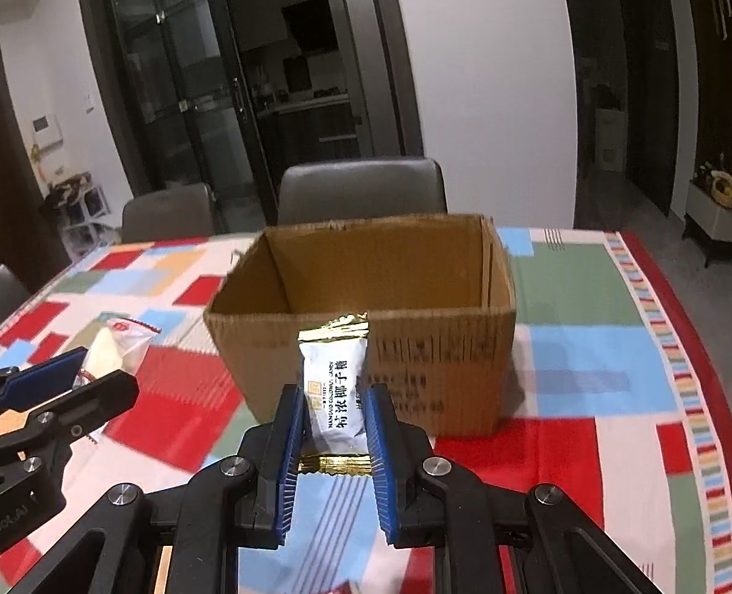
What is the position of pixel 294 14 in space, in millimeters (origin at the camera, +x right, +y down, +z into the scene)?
(-615, -2660, 2762)

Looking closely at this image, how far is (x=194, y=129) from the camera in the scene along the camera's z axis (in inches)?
61.91

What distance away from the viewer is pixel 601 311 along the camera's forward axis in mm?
421

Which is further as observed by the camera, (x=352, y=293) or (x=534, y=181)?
(x=534, y=181)

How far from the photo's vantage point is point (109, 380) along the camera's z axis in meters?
0.124

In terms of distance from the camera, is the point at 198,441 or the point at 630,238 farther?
the point at 630,238

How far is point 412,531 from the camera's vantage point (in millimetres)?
65

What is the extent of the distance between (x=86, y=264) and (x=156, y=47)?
124.0 centimetres

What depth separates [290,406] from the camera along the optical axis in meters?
0.102

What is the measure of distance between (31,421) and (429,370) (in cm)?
24.0

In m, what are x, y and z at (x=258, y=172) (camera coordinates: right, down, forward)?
(-0.492, -0.577, 1.621)

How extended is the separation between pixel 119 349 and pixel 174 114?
189.4cm

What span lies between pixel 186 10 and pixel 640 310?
193.2cm

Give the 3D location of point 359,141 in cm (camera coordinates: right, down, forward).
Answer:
(-1.9, -71.0, 161.2)

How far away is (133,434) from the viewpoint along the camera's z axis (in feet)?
1.178

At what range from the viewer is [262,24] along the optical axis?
111.54 inches

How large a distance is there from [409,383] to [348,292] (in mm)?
163

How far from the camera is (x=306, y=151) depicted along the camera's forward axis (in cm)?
342.8

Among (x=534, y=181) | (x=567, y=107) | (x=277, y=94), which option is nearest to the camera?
(x=567, y=107)

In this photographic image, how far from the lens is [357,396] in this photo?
0.118 m

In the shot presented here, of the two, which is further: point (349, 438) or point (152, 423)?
point (152, 423)

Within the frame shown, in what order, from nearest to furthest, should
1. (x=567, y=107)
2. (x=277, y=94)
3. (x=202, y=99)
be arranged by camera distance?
1. (x=567, y=107)
2. (x=202, y=99)
3. (x=277, y=94)

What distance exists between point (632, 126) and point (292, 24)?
3250mm
